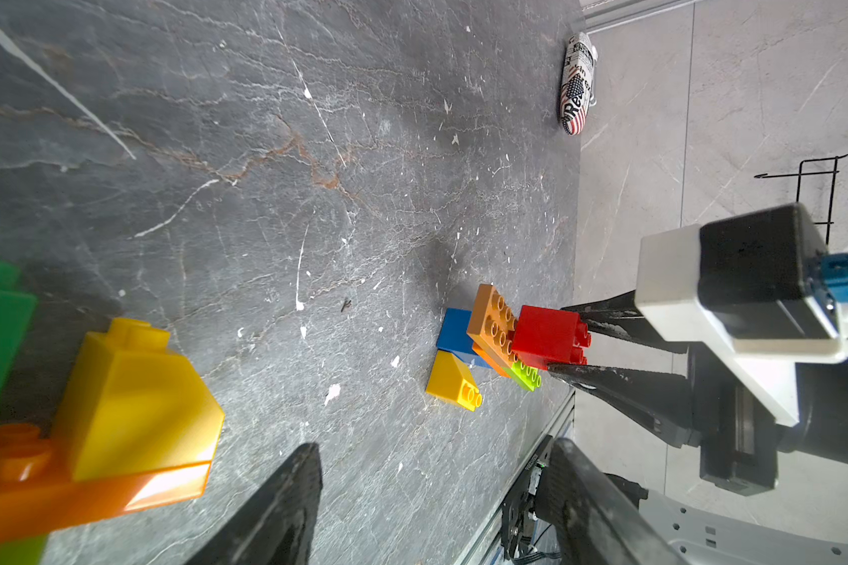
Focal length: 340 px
1. In a mirrored copy of this image, which would be further left, the orange brick near (57, 490) or the blue brick near (455, 329)?
The blue brick
2. Which way, left or right, should a helper shove the orange brick near (57, 490), as seen by the camera, so the gap between it and the gripper grows?
Left
